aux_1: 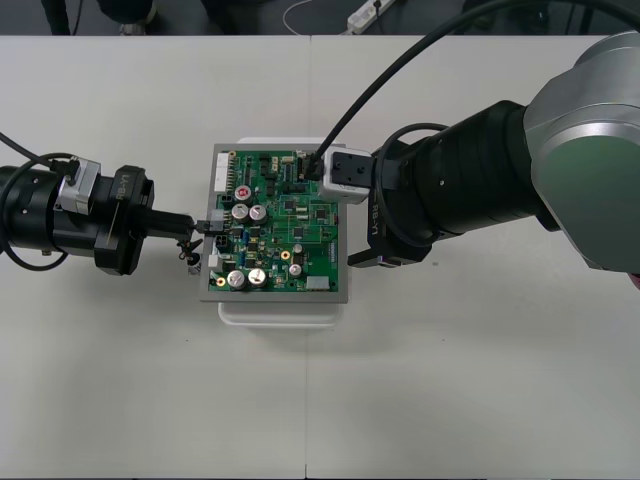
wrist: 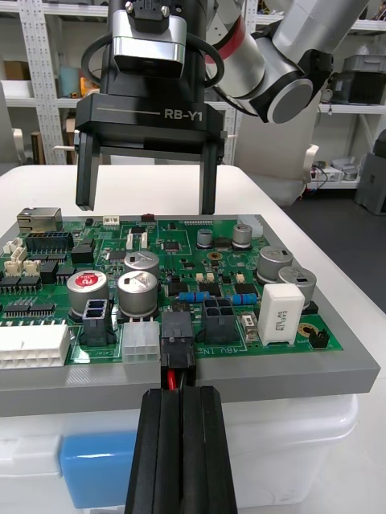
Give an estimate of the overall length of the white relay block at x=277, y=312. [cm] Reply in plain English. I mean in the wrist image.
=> Roughly 2.6 cm.
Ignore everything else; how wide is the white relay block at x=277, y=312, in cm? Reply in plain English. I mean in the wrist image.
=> It measures about 1.6 cm.
